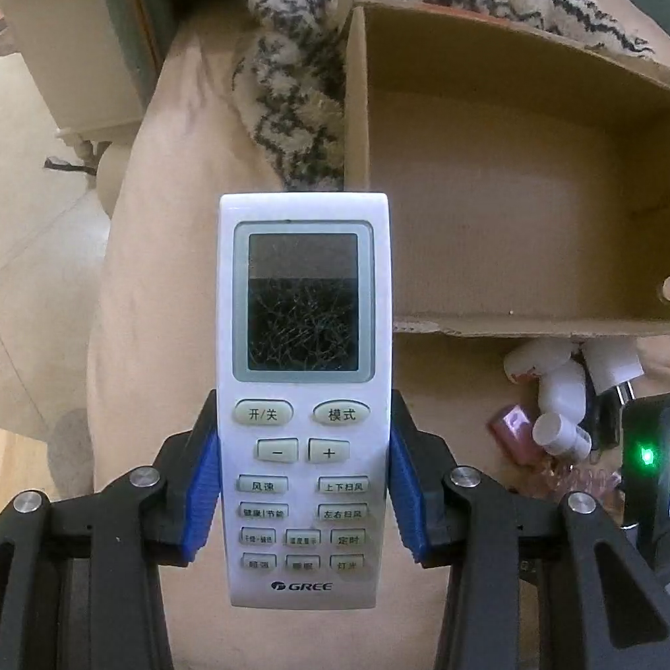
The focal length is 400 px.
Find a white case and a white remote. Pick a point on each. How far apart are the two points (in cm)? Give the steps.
White case: pixel (251, 587), depth ≈ 9.3 cm
White remote: pixel (303, 262), depth ≈ 9.7 cm
Offset in the image plane ≈ 9.3 cm
Depth offset = 9.7 − 9.3 = 0.4 cm
Total distance = √(offset in the image plane² + depth offset²) = √(9.3² + 0.4²) = 9.3 cm
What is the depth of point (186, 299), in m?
0.285
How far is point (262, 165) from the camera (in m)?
0.341
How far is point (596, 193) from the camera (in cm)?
30.4
